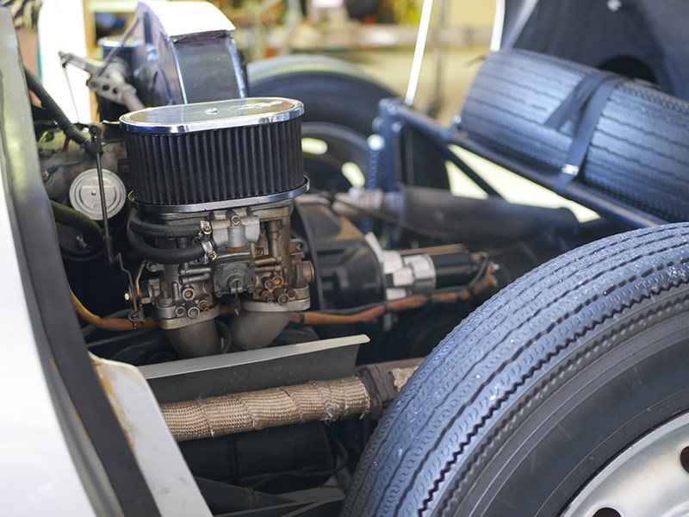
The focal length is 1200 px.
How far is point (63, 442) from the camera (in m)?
0.968
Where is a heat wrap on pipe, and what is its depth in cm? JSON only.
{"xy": [272, 407], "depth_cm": 122.9}
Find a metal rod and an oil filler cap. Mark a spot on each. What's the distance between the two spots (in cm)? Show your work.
Metal rod: pixel (101, 189), depth ≈ 125.0 cm
Oil filler cap: pixel (93, 195), depth ≈ 129.3 cm
Difference across the image ≈ 1.7 cm
Depth difference = 129.3 - 125.0 = 4.3 cm
Total distance = sqrt(difference across the image^2 + depth difference^2) = sqrt(1.7^2 + 4.3^2) = 4.6 cm
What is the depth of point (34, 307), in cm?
98.0
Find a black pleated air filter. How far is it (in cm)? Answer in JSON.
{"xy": [214, 152], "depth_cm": 116.8}
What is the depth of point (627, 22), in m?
1.674
